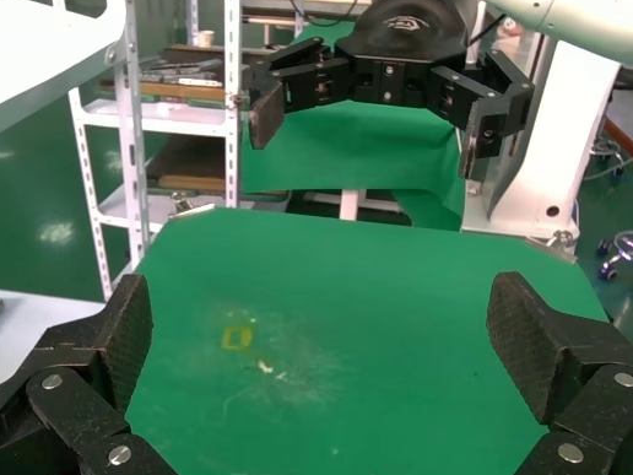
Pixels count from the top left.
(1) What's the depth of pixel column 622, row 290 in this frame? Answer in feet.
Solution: I'd say 8 feet.
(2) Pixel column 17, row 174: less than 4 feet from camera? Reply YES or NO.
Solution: NO
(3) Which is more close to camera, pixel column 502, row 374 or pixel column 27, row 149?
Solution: Pixel column 502, row 374, I think.
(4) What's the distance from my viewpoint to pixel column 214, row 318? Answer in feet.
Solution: Estimated at 2 feet.
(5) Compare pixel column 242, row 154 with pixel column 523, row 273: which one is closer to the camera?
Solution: Pixel column 523, row 273.
